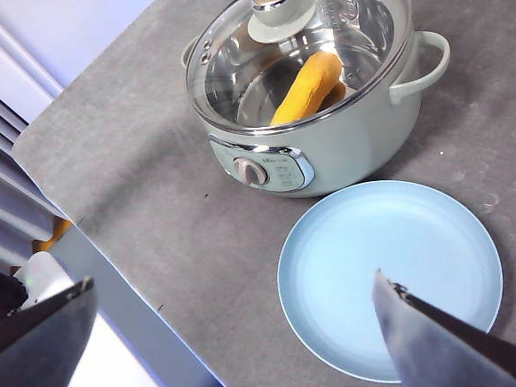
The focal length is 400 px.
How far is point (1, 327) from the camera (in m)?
0.094
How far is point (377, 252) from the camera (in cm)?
41.2
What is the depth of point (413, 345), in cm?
11.0
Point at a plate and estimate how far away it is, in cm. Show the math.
Location: (404, 228)
Endpoints: (292, 329), (480, 222)
Span in pixels = √((480 − 292)² + (329 − 222)²) = 216 px
Real span ≈ 20.1 cm
Distance = focal length × real span / span in pixels = 400 × 20.1 / 216 = 37.2 cm
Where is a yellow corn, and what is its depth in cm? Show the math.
Location: (319, 73)
Endpoints: (293, 82), (321, 102)
Span in pixels = √((321 − 293)² + (102 − 82)²) = 34 px
Real span ≈ 4.0 cm
Distance = focal length × real span / span in pixels = 400 × 4.0 / 34 = 47.1 cm
